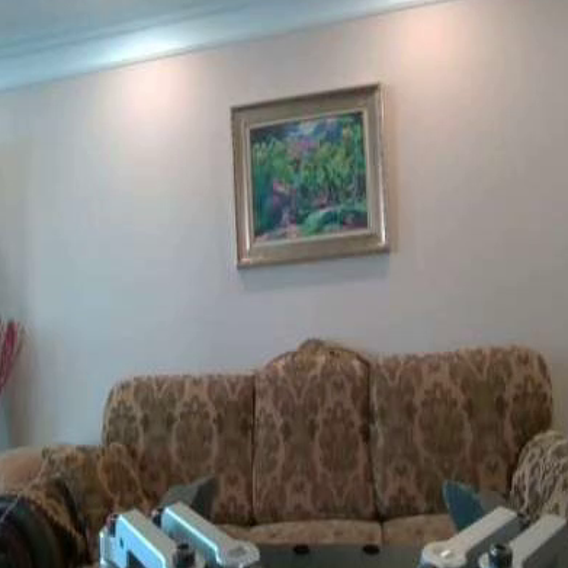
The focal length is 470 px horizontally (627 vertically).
Query: I want to know how far the framed painting at pixel column 308, row 175 is from the camera.
Result: 2.44 m
Query: I'm curious how wide the framed painting at pixel column 308, row 175 is.
Result: 0.78 m
